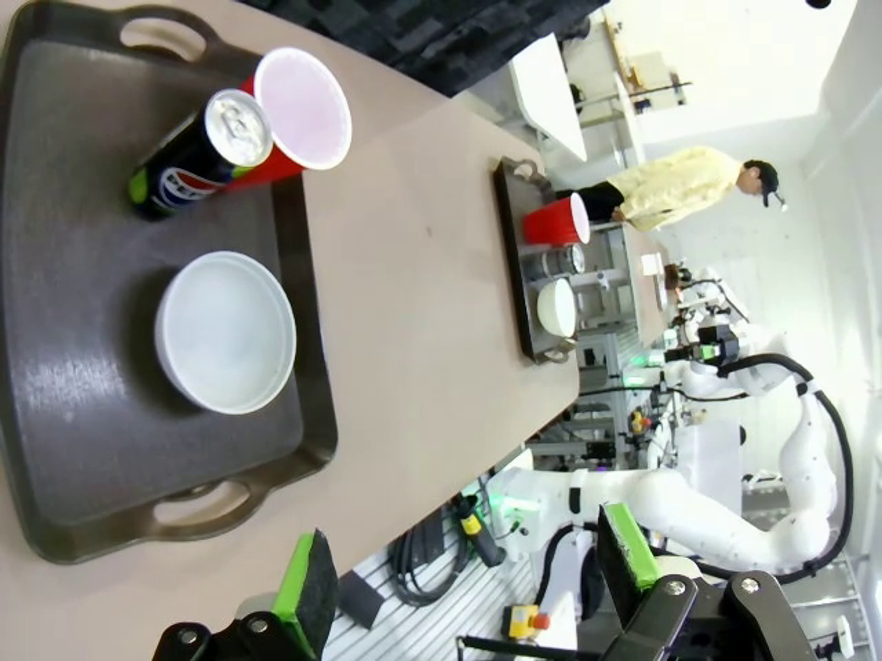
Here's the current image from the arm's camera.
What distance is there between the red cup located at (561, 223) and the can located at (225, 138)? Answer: The distance is about 30.9 in.
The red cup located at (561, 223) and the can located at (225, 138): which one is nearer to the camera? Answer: The can sits closer.
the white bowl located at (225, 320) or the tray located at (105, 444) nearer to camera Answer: It's the tray.
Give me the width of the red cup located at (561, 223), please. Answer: Something like 3.3 in.
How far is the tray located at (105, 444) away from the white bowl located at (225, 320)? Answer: Roughly 5.3 in.
